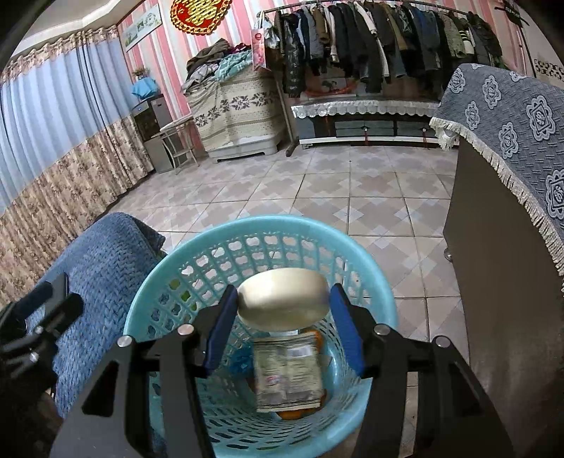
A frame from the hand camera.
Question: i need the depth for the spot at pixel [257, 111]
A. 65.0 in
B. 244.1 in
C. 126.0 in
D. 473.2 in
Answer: A.

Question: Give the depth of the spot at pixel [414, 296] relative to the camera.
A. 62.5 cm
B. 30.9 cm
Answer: A.

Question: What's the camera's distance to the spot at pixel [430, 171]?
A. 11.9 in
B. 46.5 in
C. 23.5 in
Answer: B.

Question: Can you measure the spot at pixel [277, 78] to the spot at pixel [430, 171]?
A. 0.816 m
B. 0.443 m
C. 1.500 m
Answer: C.

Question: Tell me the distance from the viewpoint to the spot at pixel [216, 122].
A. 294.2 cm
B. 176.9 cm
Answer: B.

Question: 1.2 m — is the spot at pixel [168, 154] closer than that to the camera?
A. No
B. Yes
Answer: A.

